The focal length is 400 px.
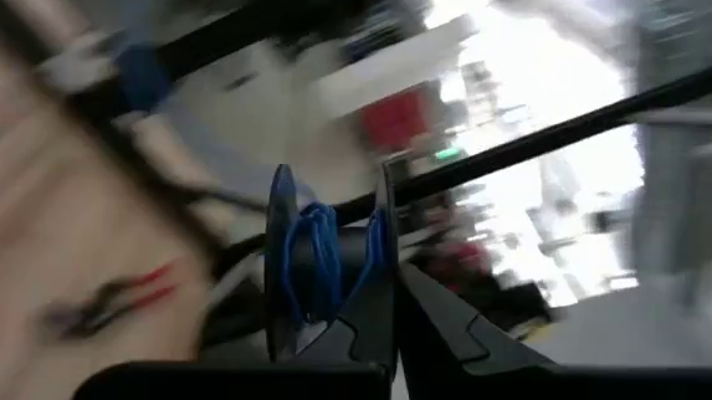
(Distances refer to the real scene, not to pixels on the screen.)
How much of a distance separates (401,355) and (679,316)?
12.793ft

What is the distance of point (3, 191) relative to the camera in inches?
18.25

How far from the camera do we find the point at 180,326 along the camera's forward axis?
663 mm

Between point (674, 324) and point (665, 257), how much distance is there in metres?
0.54

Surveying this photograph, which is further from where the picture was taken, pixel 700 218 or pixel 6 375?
pixel 700 218

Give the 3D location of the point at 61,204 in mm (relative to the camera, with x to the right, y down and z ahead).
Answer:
(-396, 6, 532)

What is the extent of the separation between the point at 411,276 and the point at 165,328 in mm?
649

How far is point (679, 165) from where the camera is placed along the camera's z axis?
9.148ft

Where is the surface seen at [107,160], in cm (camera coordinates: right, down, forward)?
(-39.7, -6.2, 63.6)

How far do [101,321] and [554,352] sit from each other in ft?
11.55

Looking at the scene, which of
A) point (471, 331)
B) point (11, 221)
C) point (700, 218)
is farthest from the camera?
point (700, 218)

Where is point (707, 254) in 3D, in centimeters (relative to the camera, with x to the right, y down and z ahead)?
(232.0, 35.7, 264.3)

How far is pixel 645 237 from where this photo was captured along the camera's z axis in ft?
10.66

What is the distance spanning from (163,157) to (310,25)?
0.40m

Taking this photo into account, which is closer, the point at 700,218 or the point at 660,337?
the point at 700,218

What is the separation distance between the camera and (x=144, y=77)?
0.58 metres

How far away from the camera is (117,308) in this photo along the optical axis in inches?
21.62

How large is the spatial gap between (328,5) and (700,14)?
8.334 ft

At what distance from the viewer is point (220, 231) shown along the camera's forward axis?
850 mm

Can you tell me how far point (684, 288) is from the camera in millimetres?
3020

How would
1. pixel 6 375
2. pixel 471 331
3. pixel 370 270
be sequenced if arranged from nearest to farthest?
pixel 471 331 → pixel 370 270 → pixel 6 375

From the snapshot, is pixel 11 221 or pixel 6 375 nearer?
pixel 6 375

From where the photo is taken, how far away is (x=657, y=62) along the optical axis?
2.38 meters
